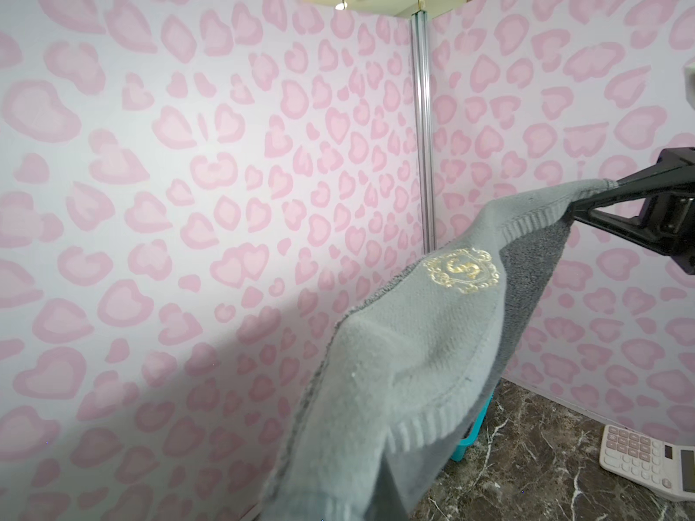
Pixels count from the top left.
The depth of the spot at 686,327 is 0.600 m.
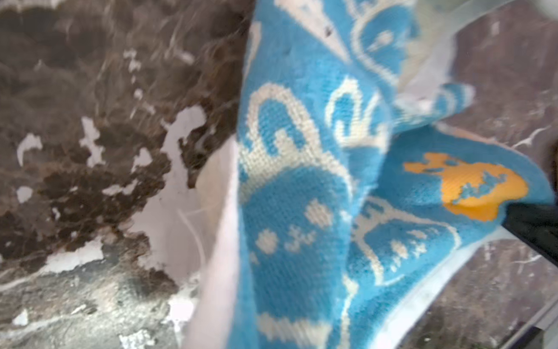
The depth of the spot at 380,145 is 0.123 m.
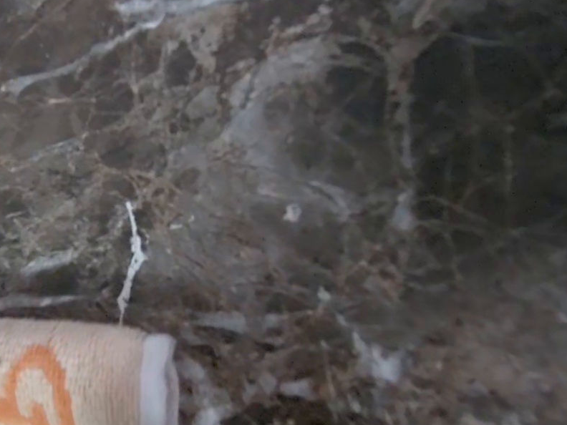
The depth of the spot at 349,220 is 0.123 m.
